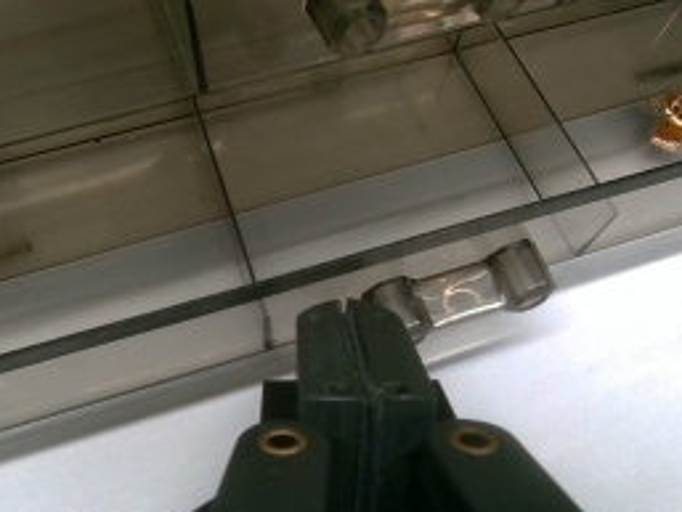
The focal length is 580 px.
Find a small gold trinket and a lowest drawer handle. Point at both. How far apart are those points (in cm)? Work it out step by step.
Small gold trinket: pixel (680, 107), depth ≈ 14.3 cm
Lowest drawer handle: pixel (505, 282), depth ≈ 9.8 cm
Difference in the image plane ≈ 7.7 cm
Depth difference = 14.3 - 9.8 = 4.5 cm
Straight-line distance = sqrt(difference in the image plane^2 + depth difference^2) = sqrt(7.7^2 + 4.5^2) = 8.9 cm
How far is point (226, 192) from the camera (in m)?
0.14
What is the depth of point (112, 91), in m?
0.10
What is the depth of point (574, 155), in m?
0.14
